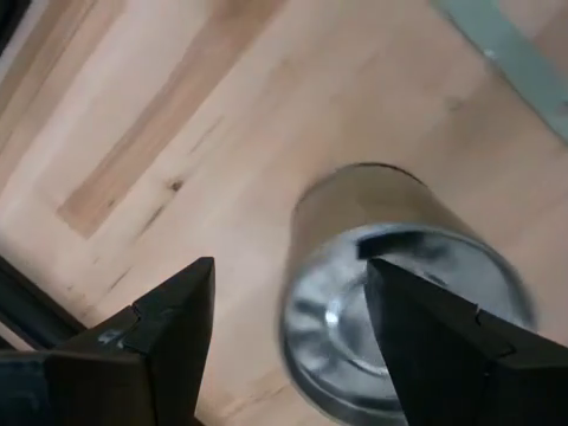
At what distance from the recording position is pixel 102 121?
0.197 m

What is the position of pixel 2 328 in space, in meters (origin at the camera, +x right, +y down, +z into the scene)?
(-0.178, 0.073, 0.227)

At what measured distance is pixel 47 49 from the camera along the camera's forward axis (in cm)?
18.7

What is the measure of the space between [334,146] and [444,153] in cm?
5.2

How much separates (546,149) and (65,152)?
24.2cm

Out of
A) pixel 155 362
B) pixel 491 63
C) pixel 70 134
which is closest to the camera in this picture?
pixel 155 362

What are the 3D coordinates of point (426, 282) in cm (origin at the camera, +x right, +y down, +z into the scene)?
(3.2, 1.6, 8.8)

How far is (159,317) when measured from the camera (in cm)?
6.9

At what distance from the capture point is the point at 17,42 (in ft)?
0.610

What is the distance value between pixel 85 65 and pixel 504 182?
0.709 feet

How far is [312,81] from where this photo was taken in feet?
0.604

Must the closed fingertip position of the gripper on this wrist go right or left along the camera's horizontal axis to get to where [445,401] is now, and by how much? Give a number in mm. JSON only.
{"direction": "right", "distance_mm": 27}

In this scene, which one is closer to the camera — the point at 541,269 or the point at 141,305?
the point at 141,305

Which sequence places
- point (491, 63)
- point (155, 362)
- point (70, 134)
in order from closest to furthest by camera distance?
point (155, 362)
point (491, 63)
point (70, 134)

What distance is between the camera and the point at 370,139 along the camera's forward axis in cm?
19.0

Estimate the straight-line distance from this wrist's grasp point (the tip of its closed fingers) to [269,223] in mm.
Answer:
99

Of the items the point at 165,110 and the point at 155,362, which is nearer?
the point at 155,362

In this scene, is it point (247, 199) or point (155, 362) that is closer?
point (155, 362)

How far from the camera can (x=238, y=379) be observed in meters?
0.239

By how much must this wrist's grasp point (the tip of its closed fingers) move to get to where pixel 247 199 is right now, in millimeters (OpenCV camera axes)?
(-22, -27, 94)

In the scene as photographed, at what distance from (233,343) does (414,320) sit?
172mm

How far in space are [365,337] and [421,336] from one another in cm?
4.9

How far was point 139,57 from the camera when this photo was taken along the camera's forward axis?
18.7 cm

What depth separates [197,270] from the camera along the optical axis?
94mm

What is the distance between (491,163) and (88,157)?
20.7 cm

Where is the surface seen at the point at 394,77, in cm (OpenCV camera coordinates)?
(5.1, -6.3, 18.1)

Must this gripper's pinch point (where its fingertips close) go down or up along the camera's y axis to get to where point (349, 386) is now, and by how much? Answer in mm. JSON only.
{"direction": "down", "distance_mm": 36}
